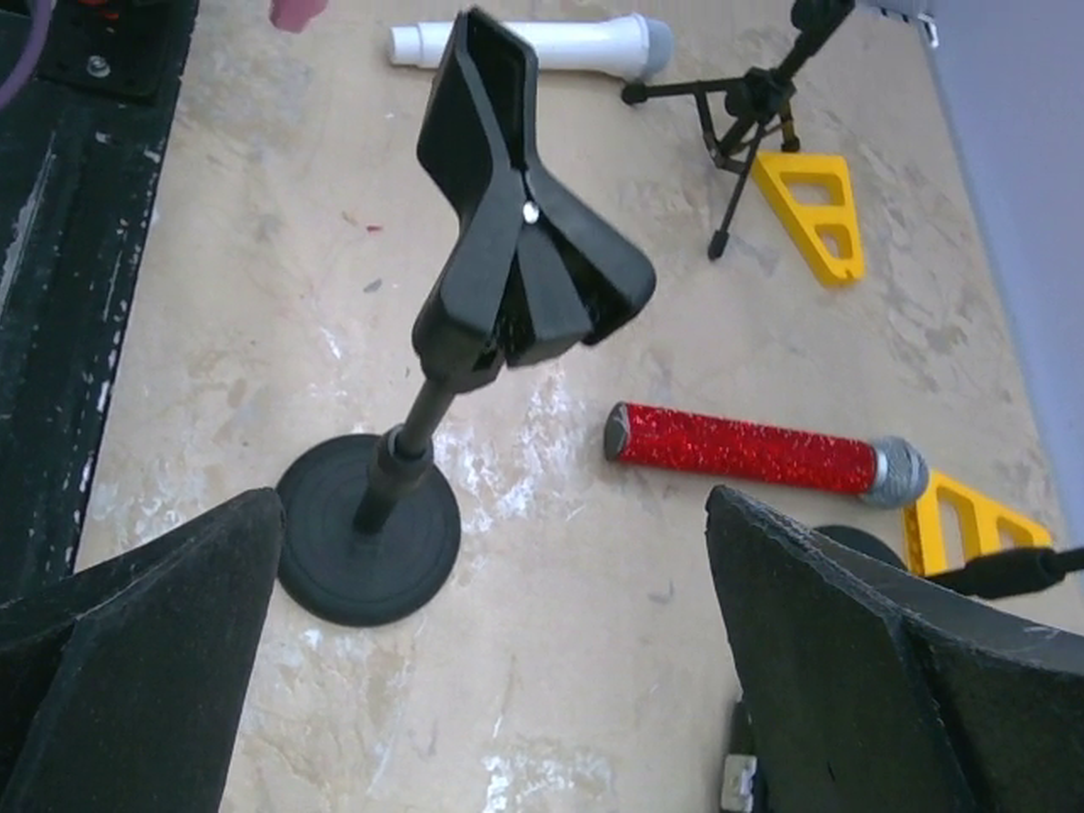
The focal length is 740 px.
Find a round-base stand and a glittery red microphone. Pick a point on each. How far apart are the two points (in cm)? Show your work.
Round-base stand: at (361, 576), depth ≈ 40.0 cm
Glittery red microphone: at (666, 439), depth ≈ 46.4 cm
Difference across the image ≈ 19.4 cm
Depth difference = 46.4 - 40.0 = 6.4 cm
Total distance = sqrt(difference across the image^2 + depth difference^2) = sqrt(19.4^2 + 6.4^2) = 20.4 cm
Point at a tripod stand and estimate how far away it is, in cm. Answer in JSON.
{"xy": [756, 92], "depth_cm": 53.3}
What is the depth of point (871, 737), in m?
0.083
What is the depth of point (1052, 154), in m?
0.669
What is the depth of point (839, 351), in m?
0.582
